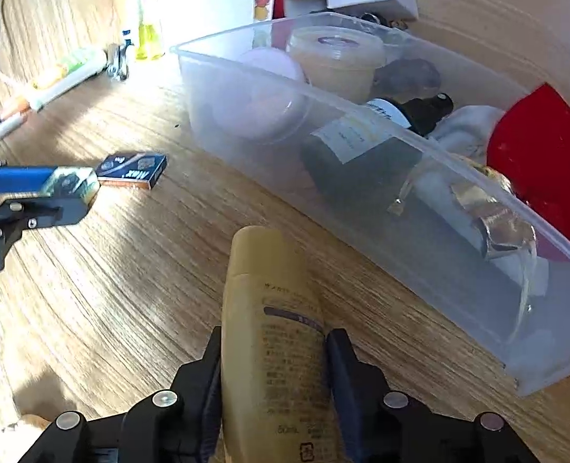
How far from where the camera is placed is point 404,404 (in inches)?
2.72

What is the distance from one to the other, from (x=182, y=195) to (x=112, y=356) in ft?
0.326

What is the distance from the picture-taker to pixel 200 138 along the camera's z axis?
206 mm

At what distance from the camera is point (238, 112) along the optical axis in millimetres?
159

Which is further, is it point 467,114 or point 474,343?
point 467,114

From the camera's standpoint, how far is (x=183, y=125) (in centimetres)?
23.4

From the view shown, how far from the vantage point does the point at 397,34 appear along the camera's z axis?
208 millimetres

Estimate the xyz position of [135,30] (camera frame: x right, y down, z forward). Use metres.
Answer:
(-0.187, -0.261, 0.327)

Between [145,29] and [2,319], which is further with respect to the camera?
[145,29]

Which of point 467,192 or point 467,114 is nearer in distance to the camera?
point 467,192

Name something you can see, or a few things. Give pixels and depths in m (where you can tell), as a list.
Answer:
- clear plastic bin (562, 330)
- yellow lotion bottle (277, 383): 0.084 m

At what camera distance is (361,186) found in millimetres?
130

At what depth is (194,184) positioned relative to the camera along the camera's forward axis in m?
0.189

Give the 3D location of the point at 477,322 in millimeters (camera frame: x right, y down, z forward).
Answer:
(85, 38, 121)

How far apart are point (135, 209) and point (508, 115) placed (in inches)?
7.79

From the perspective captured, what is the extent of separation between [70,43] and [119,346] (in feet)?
1.339

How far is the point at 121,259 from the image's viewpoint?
15.2 cm

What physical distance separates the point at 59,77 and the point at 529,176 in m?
0.432
